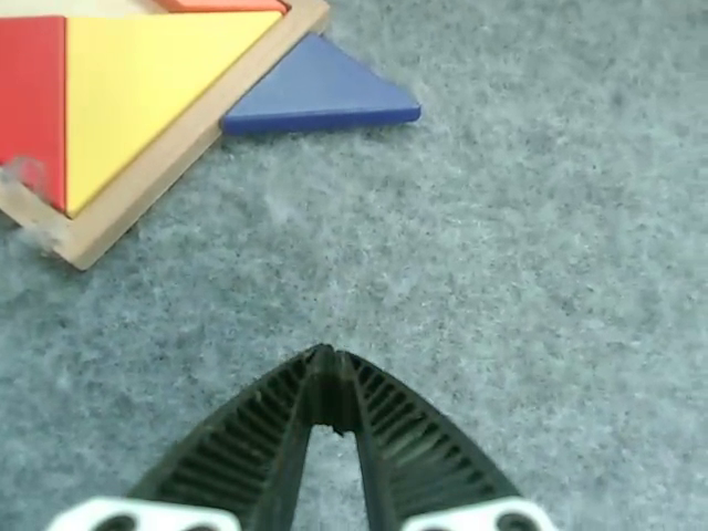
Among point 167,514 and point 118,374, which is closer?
point 167,514

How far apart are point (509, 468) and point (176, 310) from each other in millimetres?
110

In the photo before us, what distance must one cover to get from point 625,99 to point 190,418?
0.19 metres

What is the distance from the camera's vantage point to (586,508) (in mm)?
149

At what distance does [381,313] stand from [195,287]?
2.25 inches

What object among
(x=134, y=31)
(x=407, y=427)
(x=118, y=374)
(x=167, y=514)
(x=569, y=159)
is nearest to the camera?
(x=167, y=514)

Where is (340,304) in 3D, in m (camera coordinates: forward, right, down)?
(0.155, -0.008, 0.012)

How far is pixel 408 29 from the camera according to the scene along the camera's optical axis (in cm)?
18.9

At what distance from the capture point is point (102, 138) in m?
0.15

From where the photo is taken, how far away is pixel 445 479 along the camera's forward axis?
0.271ft

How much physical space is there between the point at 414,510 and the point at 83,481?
10.1 cm

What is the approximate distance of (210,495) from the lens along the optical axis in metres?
0.08

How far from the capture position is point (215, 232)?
0.16 m

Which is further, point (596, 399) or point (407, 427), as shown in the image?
point (596, 399)

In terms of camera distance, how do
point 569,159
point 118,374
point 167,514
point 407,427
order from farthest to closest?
1. point 569,159
2. point 118,374
3. point 407,427
4. point 167,514

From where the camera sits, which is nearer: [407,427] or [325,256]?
[407,427]

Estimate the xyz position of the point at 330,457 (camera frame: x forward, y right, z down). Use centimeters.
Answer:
(14.3, -1.0, 5.5)

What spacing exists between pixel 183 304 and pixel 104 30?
0.09m

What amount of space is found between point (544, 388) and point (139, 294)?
12.7cm

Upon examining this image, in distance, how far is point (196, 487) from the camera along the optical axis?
80 mm

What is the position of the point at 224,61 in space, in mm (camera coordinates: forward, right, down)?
(164, -47, -67)

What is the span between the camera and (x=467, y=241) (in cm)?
16.7

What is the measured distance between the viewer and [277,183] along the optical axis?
0.16 m
